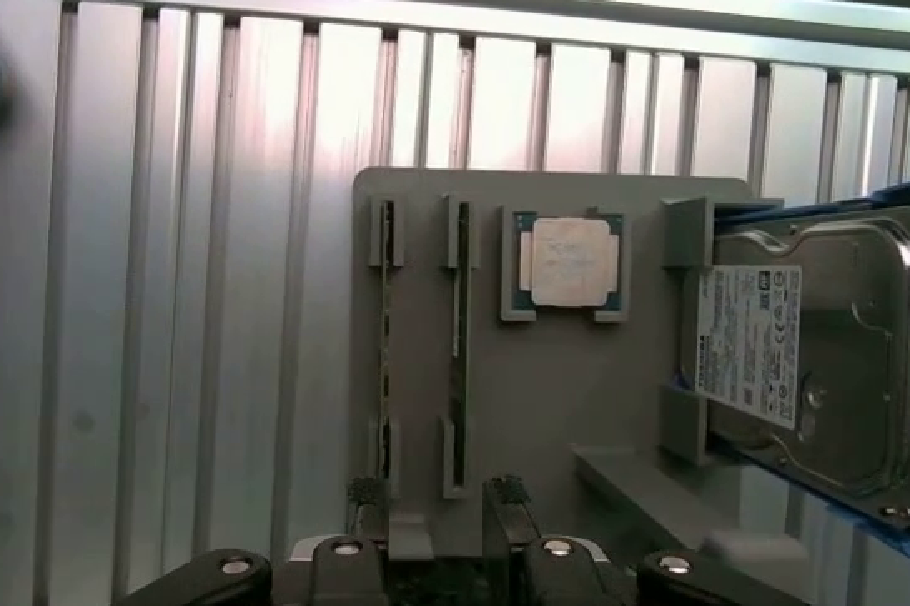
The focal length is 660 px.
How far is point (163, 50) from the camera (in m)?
0.33
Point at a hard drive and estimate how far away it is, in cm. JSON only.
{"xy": [807, 358], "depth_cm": 23.5}
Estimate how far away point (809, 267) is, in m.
0.24
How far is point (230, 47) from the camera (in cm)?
33.5
